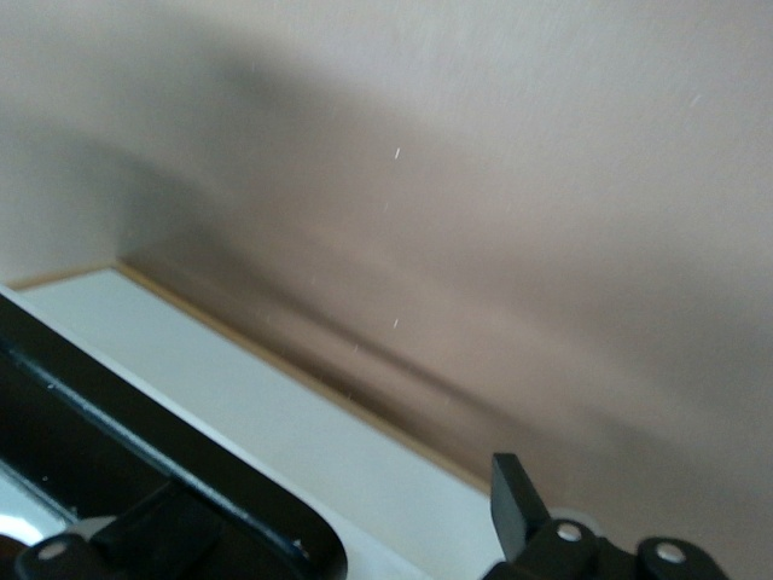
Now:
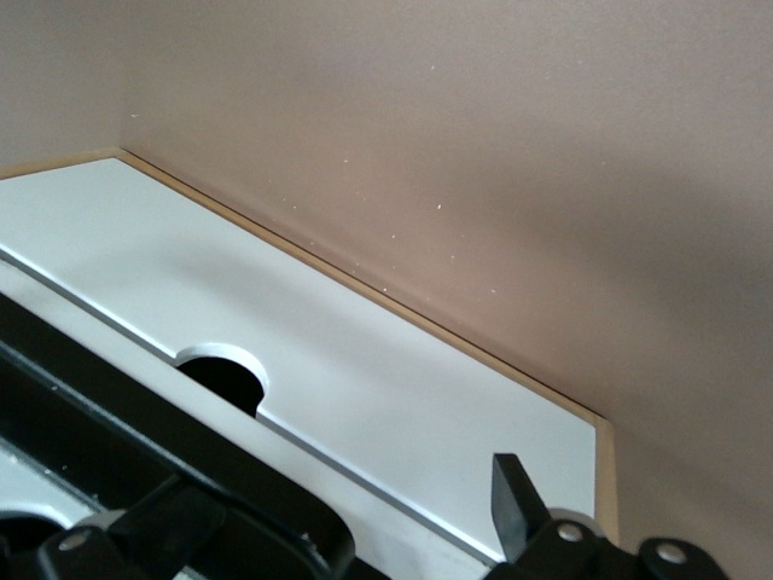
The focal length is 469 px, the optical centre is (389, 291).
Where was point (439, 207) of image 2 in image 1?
[397, 322]
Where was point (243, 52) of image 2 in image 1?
[229, 186]
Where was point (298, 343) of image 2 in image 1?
[261, 452]
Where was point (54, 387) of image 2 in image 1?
moved
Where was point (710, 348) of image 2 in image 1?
[649, 459]
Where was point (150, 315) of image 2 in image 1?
hidden
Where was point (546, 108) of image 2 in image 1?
[485, 243]
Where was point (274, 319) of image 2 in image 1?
[241, 428]
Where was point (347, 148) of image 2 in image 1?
[316, 268]
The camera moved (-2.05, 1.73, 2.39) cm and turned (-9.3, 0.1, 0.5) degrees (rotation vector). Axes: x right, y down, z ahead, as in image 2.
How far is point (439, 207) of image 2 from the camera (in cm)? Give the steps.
In image 1: (397, 322)
Lens distortion: small
With the camera's turn undone = (397, 322) rotated by (9.3, -0.1, -0.5) degrees = (396, 246)
Shift in x = 396 - 439 = -43 px
Pixels from centre = 396 - 389 = 7 px
Depth = (focal length * move right - pixels from centre * move ahead) / shift = (469 * (-2.05) - 7 * 2.39) / (-43) = (-961.45 - 16.73) / (-43) = -978.18 / (-43) = 22.7 cm
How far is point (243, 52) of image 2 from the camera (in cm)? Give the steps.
In image 1: (229, 186)
Lens distortion: small
With the camera's turn undone = (229, 186) rotated by (9.3, -0.1, -0.5) degrees = (218, 104)
Shift in y = 104 - 52 = 52 px
Pixels from centre = 104 - 291 = -187 px
Depth = (focal length * move down - pixels from centre * move ahead) / shift = (469 * 1.73 - (-187) * 2.39) / 52 = (811.37 - (-446.93)) / 52 = 1258.3 / 52 = 24.2 cm
